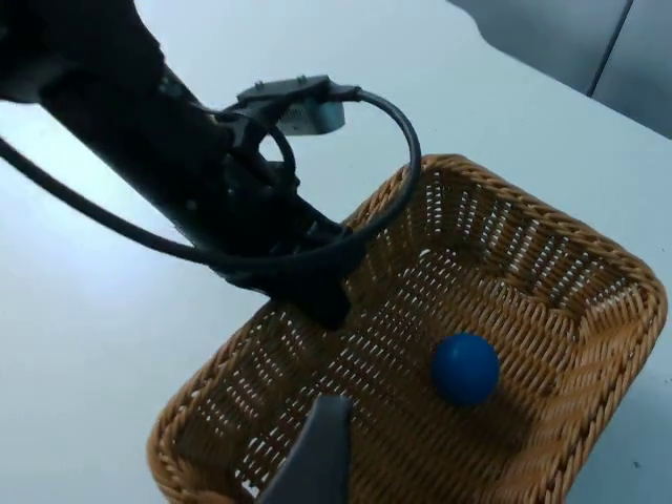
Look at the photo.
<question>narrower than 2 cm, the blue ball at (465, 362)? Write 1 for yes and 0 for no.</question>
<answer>0</answer>
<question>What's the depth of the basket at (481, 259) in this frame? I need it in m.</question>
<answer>That's 0.523 m.</answer>
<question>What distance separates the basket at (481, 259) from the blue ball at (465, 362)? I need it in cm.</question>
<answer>About 12.1 cm.</answer>
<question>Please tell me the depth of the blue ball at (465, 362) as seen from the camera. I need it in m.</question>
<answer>I'd estimate 0.429 m.</answer>
